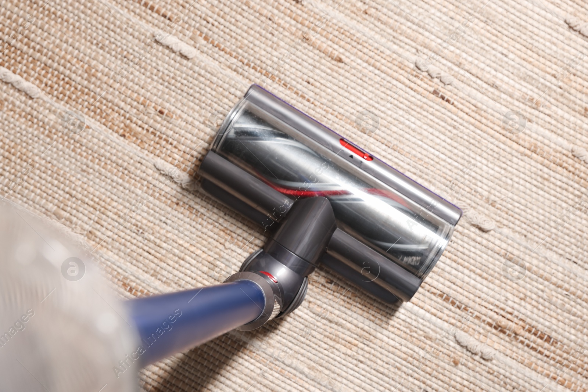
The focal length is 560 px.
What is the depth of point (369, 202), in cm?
56.2
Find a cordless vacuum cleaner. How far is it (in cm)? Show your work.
Position in the image: (301, 223)
Endpoints: (130, 303), (412, 181)
Apparent size = sqrt((412 - 130)^2 + (303 - 181)^2) = 307 px
Actual size ≈ 31.0 cm
Distance = focal length * actual size / apparent size = 560 * 31.0 / 307 = 56.5 cm
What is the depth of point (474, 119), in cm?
63.5
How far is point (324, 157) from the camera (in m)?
0.565
